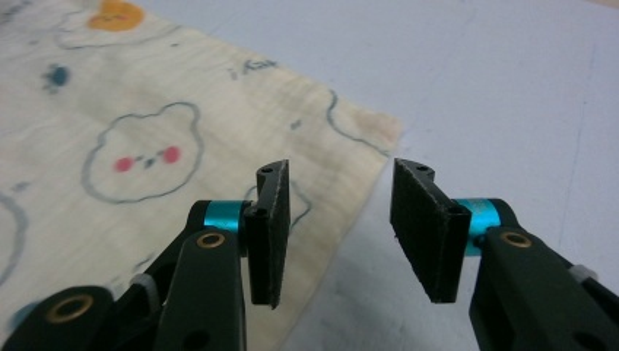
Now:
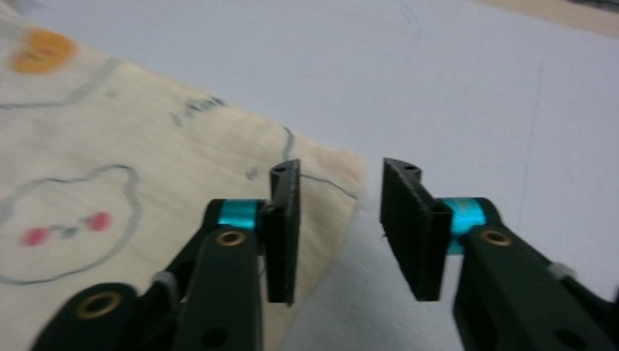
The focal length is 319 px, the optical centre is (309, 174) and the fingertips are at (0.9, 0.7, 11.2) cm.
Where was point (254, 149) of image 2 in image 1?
[301, 106]
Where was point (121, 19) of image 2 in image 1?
out of view
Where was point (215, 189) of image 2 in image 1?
[263, 135]
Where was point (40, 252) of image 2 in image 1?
[127, 177]
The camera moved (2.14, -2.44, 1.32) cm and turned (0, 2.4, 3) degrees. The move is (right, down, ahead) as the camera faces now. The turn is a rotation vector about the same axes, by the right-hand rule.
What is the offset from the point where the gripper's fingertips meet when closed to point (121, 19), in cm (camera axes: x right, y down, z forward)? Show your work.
Match in image 1: out of view, so can't triangulate
Depth by eye: about 20.3 cm
Right of the camera: about -12.1 cm
Down from the camera: about -10.0 cm
From the fingertips = (right, down, depth) - fingertips = (-12.1, -10.0, 20.3) - (0.9, 0.7, 11.2) = (-13.0, -10.7, 9.1) cm
If I closed now, would that point be between the fingertips? no
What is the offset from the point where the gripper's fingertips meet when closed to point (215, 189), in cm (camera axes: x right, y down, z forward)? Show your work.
Match in image 1: (263, 135)
Lens distortion: small
Without the rotation = (263, 135) rotated by (0, -2.4, -3) degrees = (247, 138)
Disparity in y = 138 - 189 = -51 px
Pixels from centre = 138 - 174 = -36 px
Depth = (focal length * move down - pixels from centre * move ahead) / disparity = (319 * (-2.44) - (-36) * 1.32) / (-51) = (-778.36 - (-47.52)) / (-51) = -730.84 / (-51) = 14.3 cm
Right of the camera = (x - centre x) * depth / focal length = (215 - 309) * 14.3 / 319 = -4.2 cm
Down from the camera = (y - centre y) * depth / focal length = (189 - 174) * 14.3 / 319 = 0.7 cm
From the fingertips = (right, down, depth) - fingertips = (-4.2, 0.7, 14.3) - (0.9, 0.7, 11.2) = (-5.1, 0.0, 3.1) cm
If I closed now, would that point be between the fingertips? no
